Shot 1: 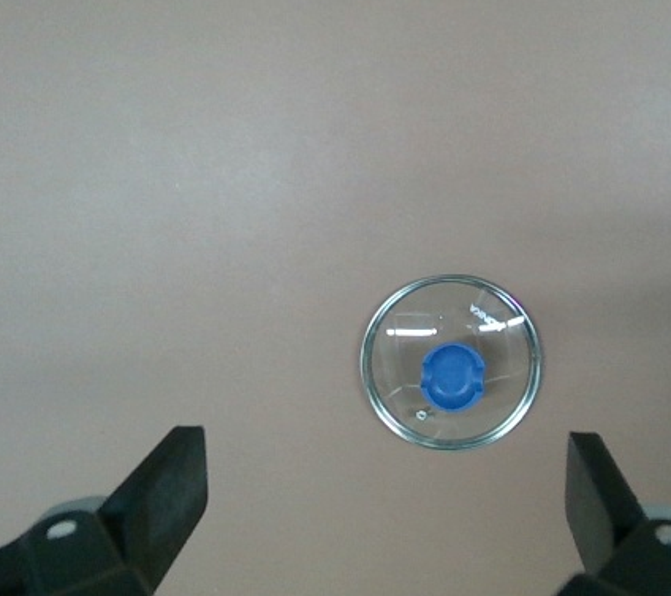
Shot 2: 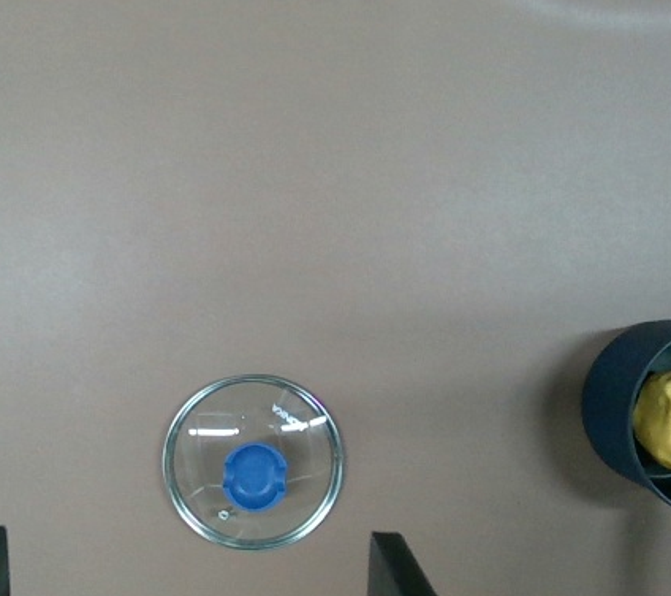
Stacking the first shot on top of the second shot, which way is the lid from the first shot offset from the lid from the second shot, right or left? right
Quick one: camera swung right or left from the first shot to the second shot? right
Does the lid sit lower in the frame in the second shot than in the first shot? yes
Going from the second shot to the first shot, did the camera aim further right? no
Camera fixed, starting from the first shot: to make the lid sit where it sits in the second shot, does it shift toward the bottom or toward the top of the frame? toward the bottom
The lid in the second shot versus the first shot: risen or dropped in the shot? dropped
